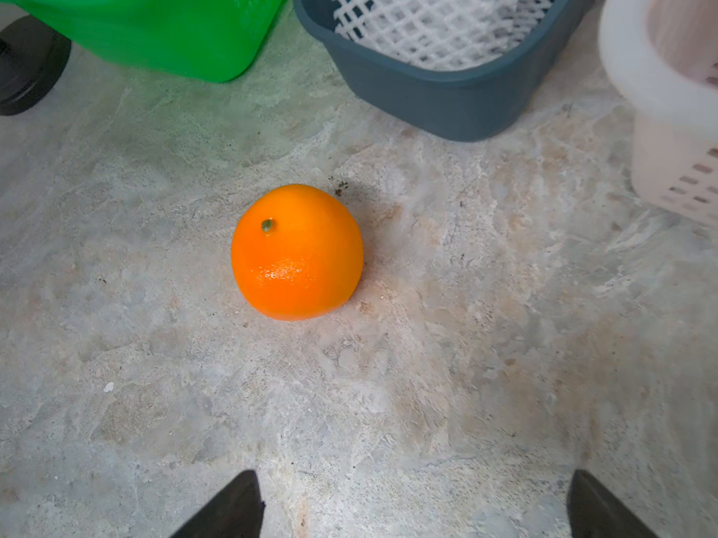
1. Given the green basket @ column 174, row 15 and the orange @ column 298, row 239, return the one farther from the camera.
green basket
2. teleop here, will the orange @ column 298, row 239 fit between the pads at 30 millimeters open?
No.
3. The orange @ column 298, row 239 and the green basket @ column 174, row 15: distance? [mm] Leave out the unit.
192
